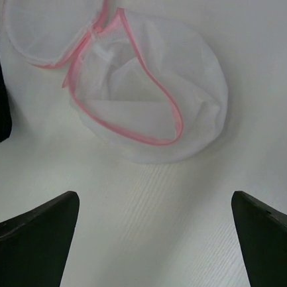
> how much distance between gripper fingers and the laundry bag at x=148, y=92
22.9 centimeters, roughly.
